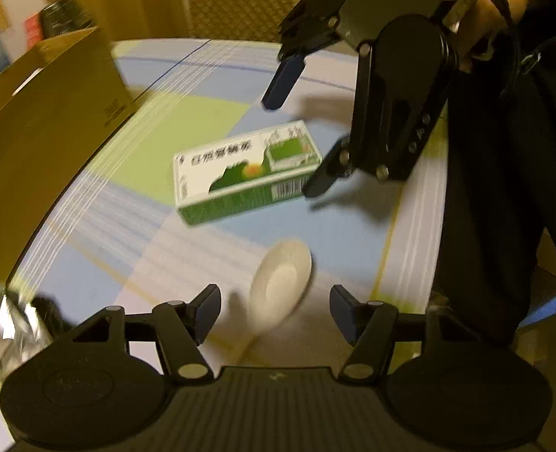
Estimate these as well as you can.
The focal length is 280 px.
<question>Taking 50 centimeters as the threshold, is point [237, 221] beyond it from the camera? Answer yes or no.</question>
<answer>no</answer>
